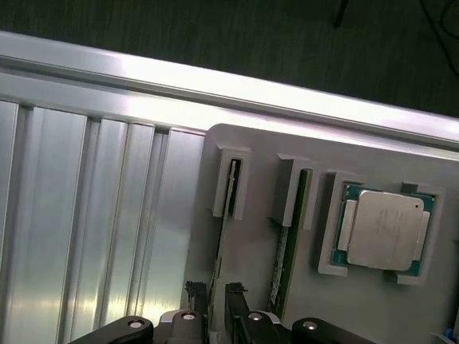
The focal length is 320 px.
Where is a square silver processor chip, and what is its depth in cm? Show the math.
Position in the image: (387, 221)
Opposite edges: (378, 268), (392, 193)
Apparent span = √((392 - 378)² + (268 - 193)²) = 76 px
Physical span ≈ 4.2 cm
Depth = focal length × physical span / apparent span = 320 × 4.2 / 76 = 17.7 cm
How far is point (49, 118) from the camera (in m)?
0.179
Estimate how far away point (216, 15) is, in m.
0.974
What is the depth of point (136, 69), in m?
0.178
